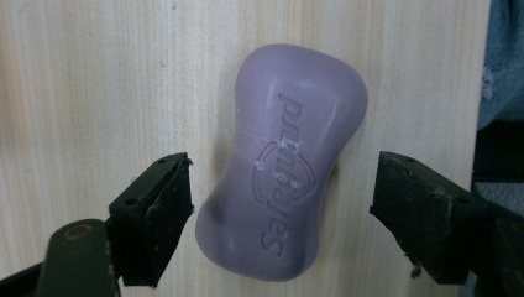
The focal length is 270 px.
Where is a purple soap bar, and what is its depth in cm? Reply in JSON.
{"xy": [300, 95], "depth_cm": 8.5}
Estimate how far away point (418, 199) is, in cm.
7.4
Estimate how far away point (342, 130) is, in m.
0.091
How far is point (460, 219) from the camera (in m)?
0.064
